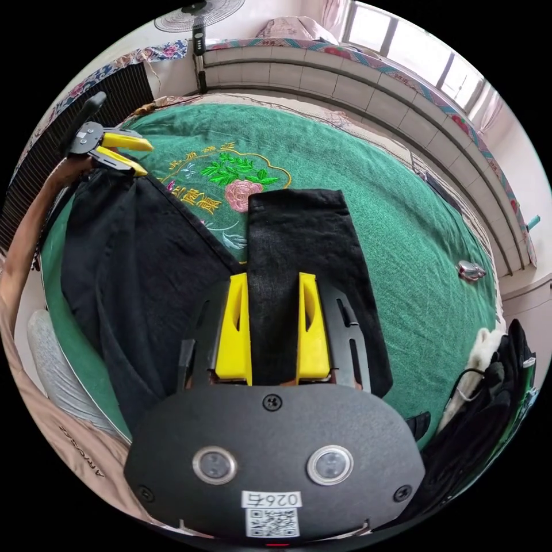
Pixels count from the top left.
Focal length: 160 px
**Where in the image can you see any cloth? (Use "n/a" if it's out of view.)**
374,190

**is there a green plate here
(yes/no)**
No

**Depth check: which is nearer the camera, the embroidered emblem @ 230,181 or the spot at 164,313? (Use "n/a" if it's out of view.)**
The spot at 164,313

